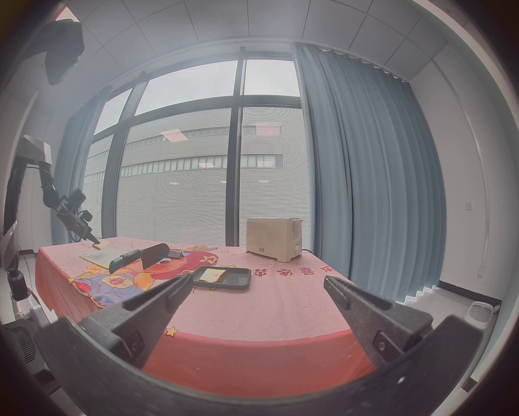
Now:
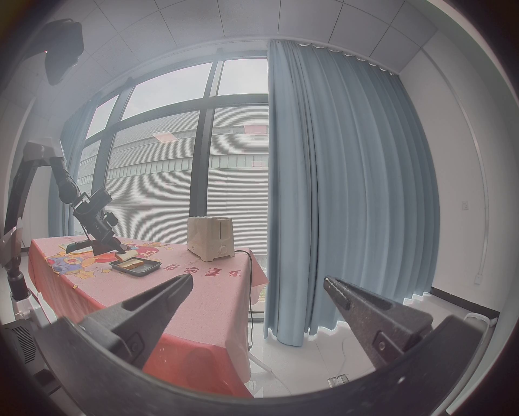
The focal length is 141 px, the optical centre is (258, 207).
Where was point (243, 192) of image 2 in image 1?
[279, 192]
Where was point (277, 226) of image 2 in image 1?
[318, 225]
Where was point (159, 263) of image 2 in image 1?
[248, 270]
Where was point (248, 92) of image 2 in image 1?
[276, 93]
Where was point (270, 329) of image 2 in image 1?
hidden
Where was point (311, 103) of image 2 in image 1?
[341, 109]
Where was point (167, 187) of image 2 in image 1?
[195, 186]
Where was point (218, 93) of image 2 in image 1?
[244, 92]
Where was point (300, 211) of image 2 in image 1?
[342, 210]
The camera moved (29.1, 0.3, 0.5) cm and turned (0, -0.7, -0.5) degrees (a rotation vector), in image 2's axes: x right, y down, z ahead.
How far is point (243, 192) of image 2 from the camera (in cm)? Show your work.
Same point in image 1: (279, 192)
Lens distortion: small
Without the rotation = (279, 192) rotated by (0, 0.7, 0.5) degrees = (281, 192)
Shift in x = 281 - 243 = 38 px
Pixels from centre = 281 - 258 = 23 px
Depth = (focal length * move right - pixels from centre * move ahead) / shift = (141 * 29.1 - 23 * 0.5) / 38 = (4103.1 - 11.5) / 38 = 4091.6 / 38 = 107.7 cm
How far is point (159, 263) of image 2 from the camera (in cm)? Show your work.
Same point in image 1: (248, 270)
Lens distortion: too large to triangulate
Depth ≈ 38.1 cm
